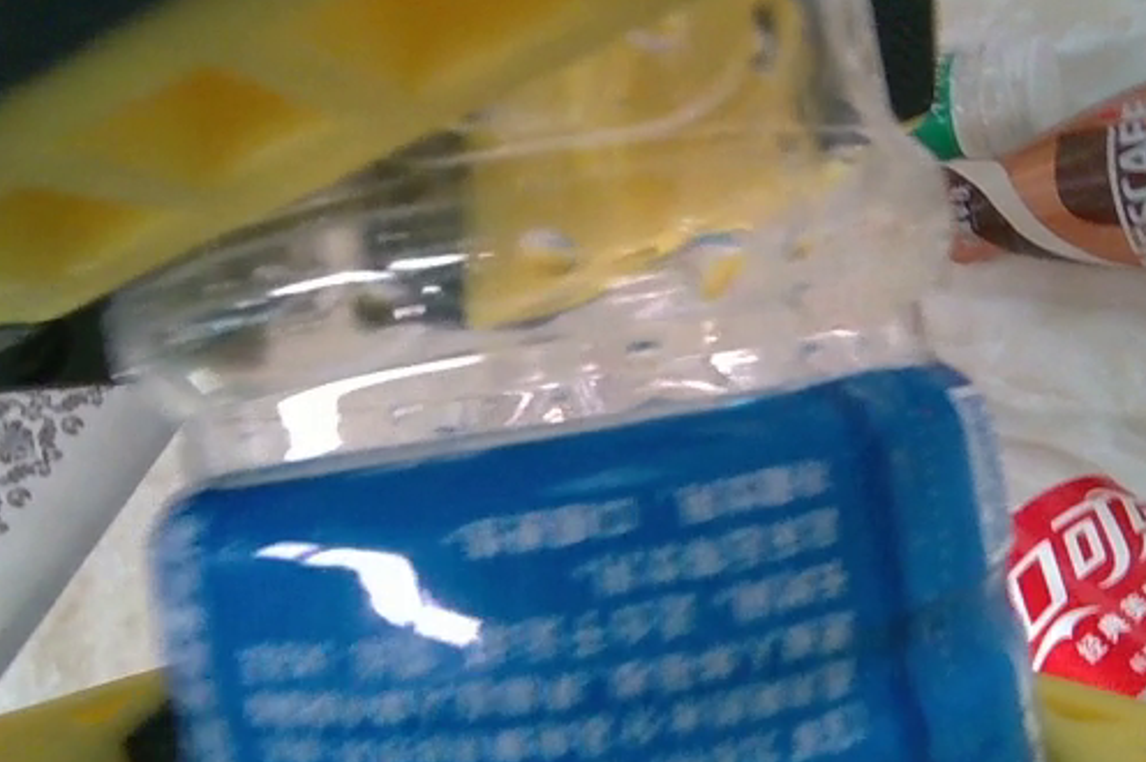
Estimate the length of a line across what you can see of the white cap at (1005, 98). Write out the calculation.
True size ~ 3.6 cm
Edge pixels: (953, 106), (1060, 90)
Apparent size = sqrt((1060 - 953)**2 + (106 - 90)**2) = 108 px
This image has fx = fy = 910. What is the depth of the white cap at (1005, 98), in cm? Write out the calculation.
Depth = focal length * true size / apparent size = 910 * 3.6 / 108 = 30.3 cm
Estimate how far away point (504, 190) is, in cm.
6.5
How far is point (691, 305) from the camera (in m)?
0.07
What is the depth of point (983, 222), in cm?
30.0
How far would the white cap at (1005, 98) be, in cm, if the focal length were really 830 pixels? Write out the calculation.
Depth = focal length * true size / apparent size = 830 * 3.6 / 108 = 27.7 cm
